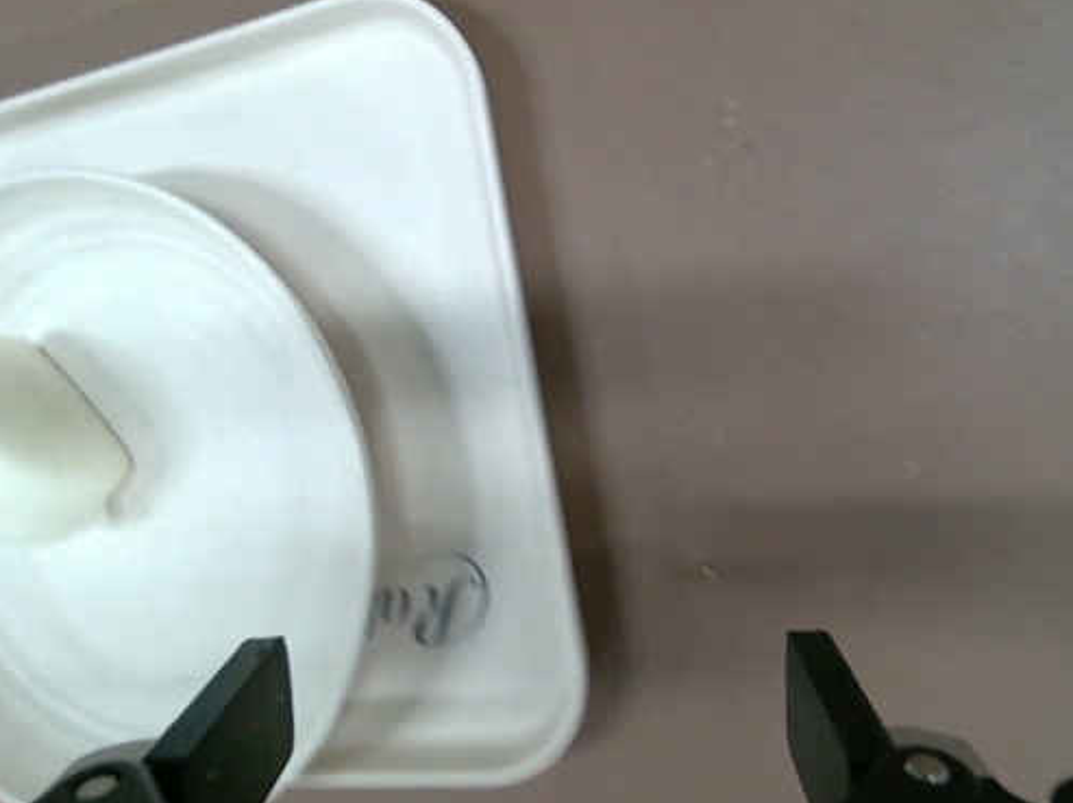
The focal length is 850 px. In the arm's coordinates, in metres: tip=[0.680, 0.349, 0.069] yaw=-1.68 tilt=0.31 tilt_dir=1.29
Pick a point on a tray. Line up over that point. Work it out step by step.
Tray: pixel (325, 127)
Going straight down, the gripper lands at: (629, 545)
Offset right in the picture ≈ -0.086 m
Offset up in the picture ≈ 0.117 m
Picture right, in the arm's axes = (cos(yaw), sin(yaw)) = (cos(-1.68), sin(-1.68)) = (-0.109, -0.994)
Picture up, in the arm's axes = (-sin(yaw), cos(yaw)) = (0.994, -0.109)
Move = offset right · picture right + offset up · picture up = -0.086 · (-0.109, -0.994) + 0.117 · (0.994, -0.109) = (0.126, 0.073) m
Goal = tip + move = (0.680, 0.349) + (0.126, 0.073) = (0.806, 0.422) m
Distance to move = √(0.126² + 0.073²) = 0.146 m
Lined up to begin with (within 0.02 m)? 0.146 ≥ 0.02, so no
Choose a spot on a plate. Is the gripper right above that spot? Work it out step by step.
Plate: pixel (51, 653)
Going straight down, the gripper lands at: (629, 545)
Offset right in the picture ≈ -0.204 m
Offset up in the picture ≈ -0.053 m
Picture right, in the arm's axes = (cos(yaw), sin(yaw)) = (cos(-1.68), sin(-1.68)) = (-0.109, -0.994)
Picture up, in the arm's axes = (-sin(yaw), cos(yaw)) = (0.994, -0.109)
Move = offset right · picture right + offset up · picture up = -0.204 · (-0.109, -0.994) + (-0.053) · (0.994, -0.109) = (-0.030, 0.209) m
Goal = tip + move = (0.680, 0.349) + (-0.030, 0.209) = (0.650, 0.558) m
Distance to move = √((-0.030)² + 0.209²) = 0.211 m
Lined up (within 0.02 m)? 0.211 ≥ 0.02, so no
